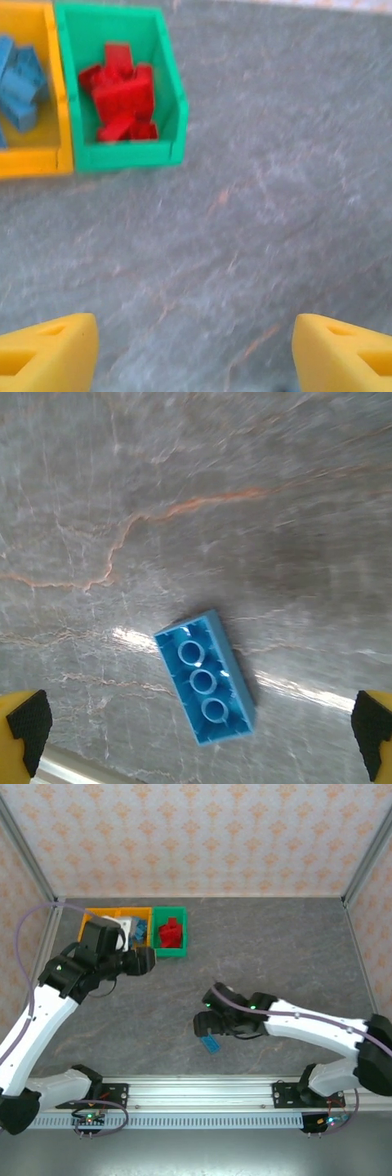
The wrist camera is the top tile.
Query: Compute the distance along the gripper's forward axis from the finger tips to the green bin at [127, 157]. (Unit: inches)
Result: 11.1 inches along the approach axis.
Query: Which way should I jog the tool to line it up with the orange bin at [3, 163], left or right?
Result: Left, that's it.
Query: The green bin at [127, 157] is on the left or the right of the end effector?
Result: I'd say left.
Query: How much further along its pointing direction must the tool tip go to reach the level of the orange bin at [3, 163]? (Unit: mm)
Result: About 238 millimetres along the axis.
